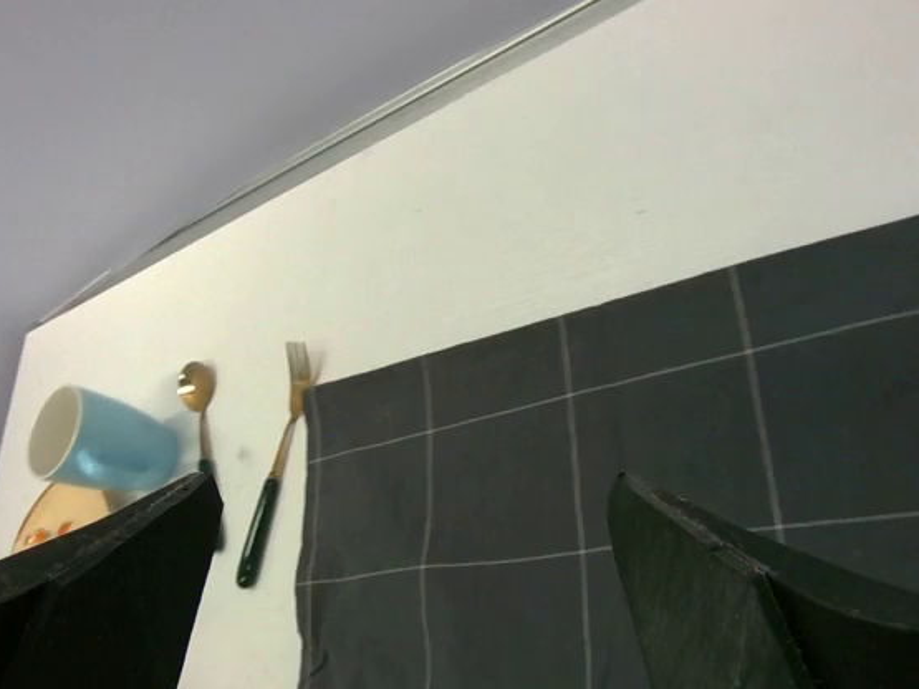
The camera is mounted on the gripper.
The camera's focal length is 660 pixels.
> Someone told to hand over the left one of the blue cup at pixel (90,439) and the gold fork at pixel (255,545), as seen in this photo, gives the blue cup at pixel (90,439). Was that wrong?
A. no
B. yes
A
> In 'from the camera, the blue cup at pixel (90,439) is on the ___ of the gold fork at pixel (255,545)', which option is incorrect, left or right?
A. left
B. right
B
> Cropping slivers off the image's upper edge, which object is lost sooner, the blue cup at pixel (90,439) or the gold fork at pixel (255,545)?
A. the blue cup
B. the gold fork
A
